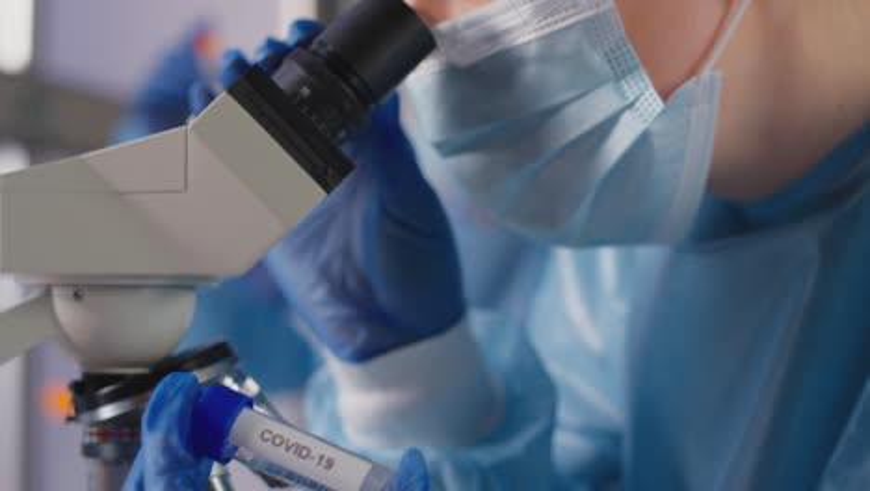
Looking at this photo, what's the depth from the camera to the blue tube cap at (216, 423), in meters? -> About 0.297 m.
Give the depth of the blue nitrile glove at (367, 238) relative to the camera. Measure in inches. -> About 16.5 in.
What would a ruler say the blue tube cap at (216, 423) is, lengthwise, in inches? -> About 0.8 in.
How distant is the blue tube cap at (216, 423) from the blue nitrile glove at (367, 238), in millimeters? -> About 136 mm.
